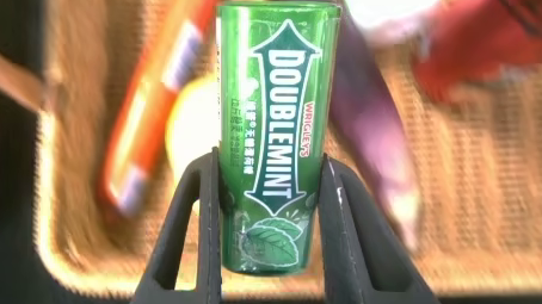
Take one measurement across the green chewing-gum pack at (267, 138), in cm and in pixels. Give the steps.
Real size ≈ 2.8 cm
Opposite edges: (221, 138), (324, 138)
Size in pixels = 324 - 221 = 103 px
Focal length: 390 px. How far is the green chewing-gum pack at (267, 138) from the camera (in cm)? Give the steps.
Depth = focal length · real size / size in pixels = 390 · 2.8 / 103 = 10.6 cm
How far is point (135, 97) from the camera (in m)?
0.23
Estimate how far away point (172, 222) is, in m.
0.10
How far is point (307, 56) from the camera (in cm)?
9.3
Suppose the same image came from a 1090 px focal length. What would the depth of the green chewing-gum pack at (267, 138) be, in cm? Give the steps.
Depth = focal length · real size / size in pixels = 1090 · 2.8 / 103 = 29.6 cm
